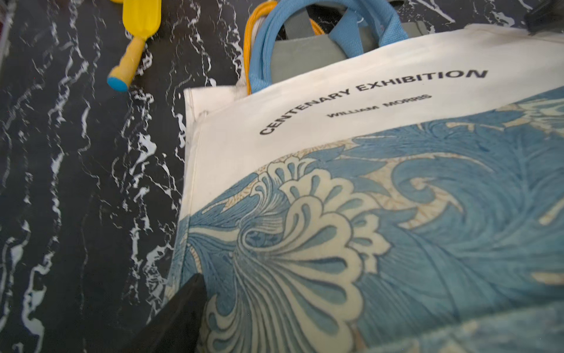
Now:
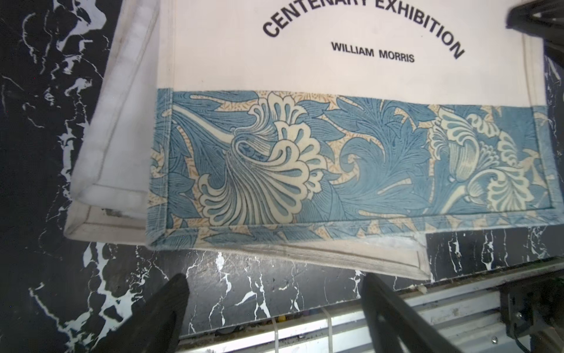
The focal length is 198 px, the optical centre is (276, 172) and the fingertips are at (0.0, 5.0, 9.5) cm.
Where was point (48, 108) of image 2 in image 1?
[125, 213]
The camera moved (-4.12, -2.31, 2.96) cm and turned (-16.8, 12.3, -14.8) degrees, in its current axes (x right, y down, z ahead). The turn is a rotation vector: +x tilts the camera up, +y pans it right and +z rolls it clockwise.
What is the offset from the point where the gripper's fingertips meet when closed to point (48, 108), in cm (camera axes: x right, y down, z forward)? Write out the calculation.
Same point in image 1: (125, 213)
Lens distortion: small
Without the rotation = (125, 213) rotated by (16.8, -12.3, 14.8) degrees = (42, 101)
Shift in y = 101 - 108 = -7 px, too small to triangulate
Estimated depth: about 17.4 cm
Right of the camera: about -20.1 cm
Down from the camera: about -5.3 cm
Offset = (right, down, depth) - fingertips = (-20.1, -5.3, 17.4) - (0.0, 5.0, 9.5) = (-20.1, -10.3, 7.9) cm
Would the fingertips close on that exact spot? no
